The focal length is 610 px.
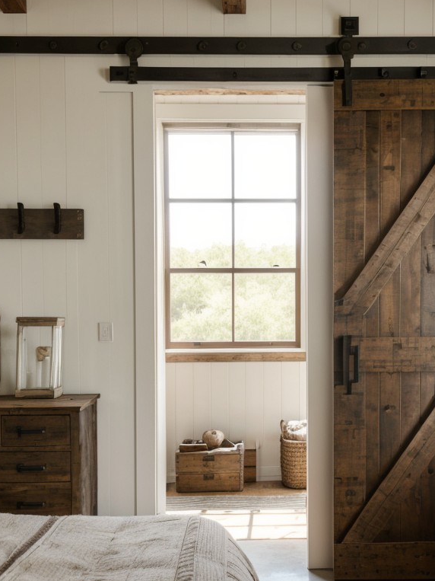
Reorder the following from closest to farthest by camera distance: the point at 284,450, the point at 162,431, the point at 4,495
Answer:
1. the point at 4,495
2. the point at 162,431
3. the point at 284,450

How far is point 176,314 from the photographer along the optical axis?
474 centimetres

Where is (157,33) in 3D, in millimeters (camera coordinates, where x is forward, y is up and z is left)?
(3188, 1336, 314)

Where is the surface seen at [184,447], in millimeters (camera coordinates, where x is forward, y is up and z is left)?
(4414, -1133, 239)

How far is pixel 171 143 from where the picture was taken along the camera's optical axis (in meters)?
4.70

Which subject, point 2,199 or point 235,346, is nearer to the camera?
point 2,199

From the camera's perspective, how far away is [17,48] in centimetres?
317

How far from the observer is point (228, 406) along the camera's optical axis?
465cm

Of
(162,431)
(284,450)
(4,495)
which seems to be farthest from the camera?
(284,450)

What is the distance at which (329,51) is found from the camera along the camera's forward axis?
3.18 m

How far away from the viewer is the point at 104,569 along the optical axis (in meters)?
1.53

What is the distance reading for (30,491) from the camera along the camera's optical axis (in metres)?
2.81

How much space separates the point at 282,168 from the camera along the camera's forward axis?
4.74 m

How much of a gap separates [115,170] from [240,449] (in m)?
2.22

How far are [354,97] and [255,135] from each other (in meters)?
1.64

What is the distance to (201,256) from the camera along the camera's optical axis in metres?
4.75

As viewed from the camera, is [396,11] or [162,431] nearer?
[396,11]

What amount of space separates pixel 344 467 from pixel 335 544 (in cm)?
38

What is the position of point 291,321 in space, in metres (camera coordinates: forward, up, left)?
(4.76, -0.24, -0.58)

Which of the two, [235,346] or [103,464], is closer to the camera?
[103,464]

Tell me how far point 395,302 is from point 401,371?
0.35 m

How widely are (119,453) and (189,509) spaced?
3.60 feet

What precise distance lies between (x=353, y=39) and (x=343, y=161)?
0.64 meters
